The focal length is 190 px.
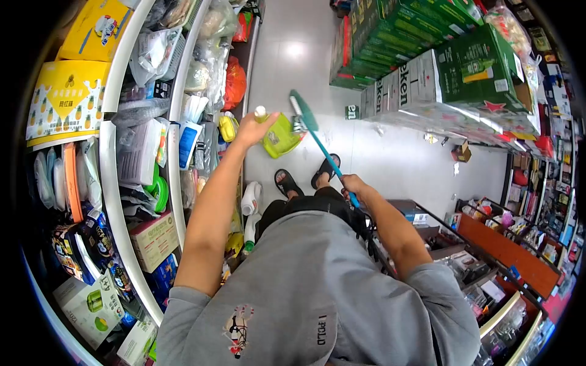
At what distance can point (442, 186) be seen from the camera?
5.074 ft

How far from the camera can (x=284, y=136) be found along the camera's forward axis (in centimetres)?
126.2

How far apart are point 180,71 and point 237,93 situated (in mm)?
531

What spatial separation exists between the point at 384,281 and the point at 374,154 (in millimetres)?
1309

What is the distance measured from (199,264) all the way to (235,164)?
0.217 meters

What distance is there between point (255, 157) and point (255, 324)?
47.01 inches

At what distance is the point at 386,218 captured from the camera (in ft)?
1.341

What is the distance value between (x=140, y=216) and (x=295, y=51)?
135.2 centimetres

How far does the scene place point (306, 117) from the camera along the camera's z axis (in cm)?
124.2

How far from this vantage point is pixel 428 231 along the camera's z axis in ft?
3.621

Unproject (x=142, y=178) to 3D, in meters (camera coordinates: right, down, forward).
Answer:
(-0.433, -0.010, 0.377)

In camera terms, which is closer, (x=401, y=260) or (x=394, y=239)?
(x=401, y=260)

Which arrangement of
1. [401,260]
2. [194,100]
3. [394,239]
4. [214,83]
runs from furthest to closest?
[214,83], [194,100], [394,239], [401,260]

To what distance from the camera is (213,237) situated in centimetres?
29.6

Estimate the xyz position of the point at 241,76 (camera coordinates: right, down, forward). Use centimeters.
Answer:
(-35.1, -61.0, 93.0)

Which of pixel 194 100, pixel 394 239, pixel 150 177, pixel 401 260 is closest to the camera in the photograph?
pixel 401 260

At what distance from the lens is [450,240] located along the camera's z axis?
94.7 cm

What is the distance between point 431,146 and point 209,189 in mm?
1766

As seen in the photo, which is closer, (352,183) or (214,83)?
(352,183)

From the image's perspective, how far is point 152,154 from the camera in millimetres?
414

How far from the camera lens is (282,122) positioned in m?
1.254

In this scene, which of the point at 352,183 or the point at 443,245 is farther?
the point at 443,245

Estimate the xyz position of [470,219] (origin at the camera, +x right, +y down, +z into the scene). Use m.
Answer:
(1.859, 0.415, 1.441)
